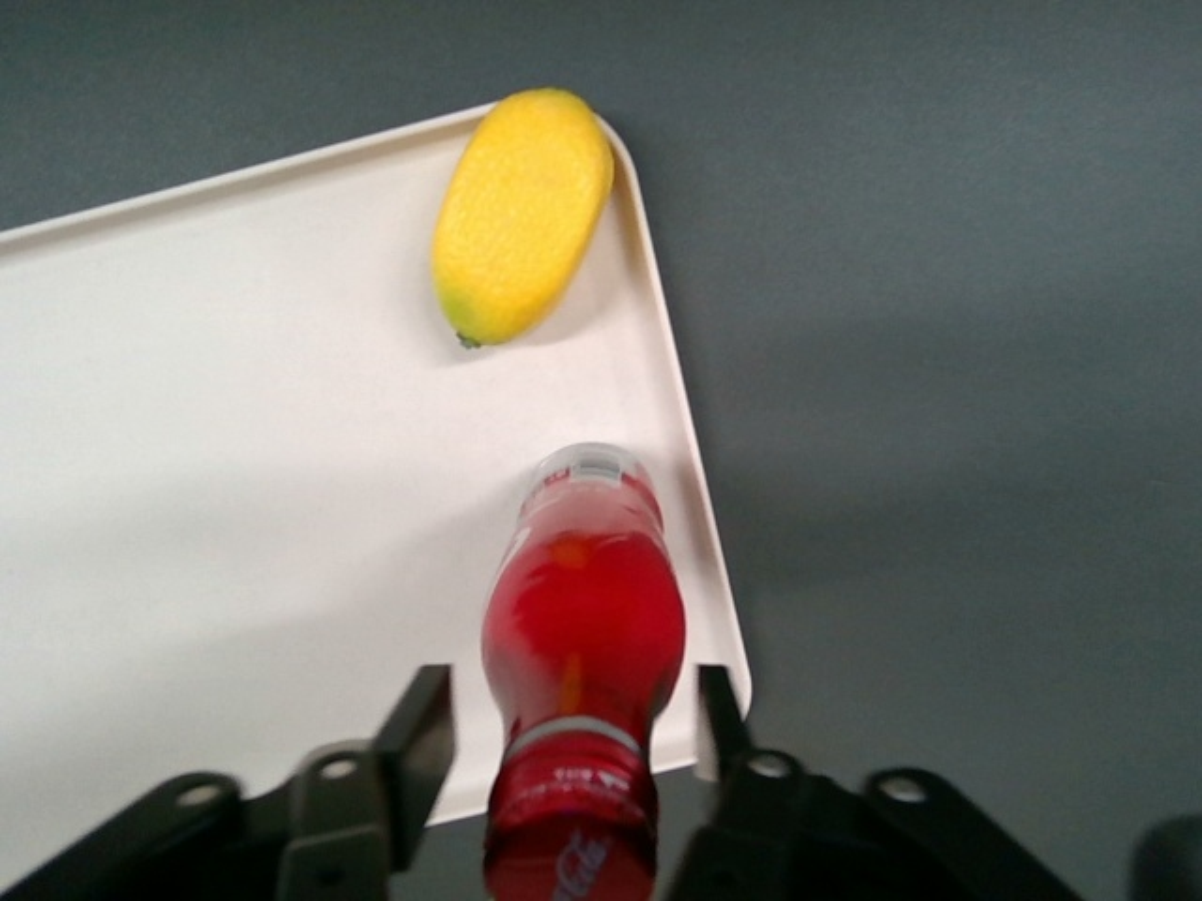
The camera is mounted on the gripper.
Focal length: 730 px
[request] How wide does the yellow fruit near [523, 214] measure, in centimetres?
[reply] Just about 4.7 centimetres.
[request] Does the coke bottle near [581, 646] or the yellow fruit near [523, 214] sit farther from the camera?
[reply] Looks like the yellow fruit.
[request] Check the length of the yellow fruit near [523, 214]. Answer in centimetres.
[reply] Best guess, 8.8 centimetres.
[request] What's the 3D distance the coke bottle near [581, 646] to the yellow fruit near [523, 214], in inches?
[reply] About 5.3 inches.
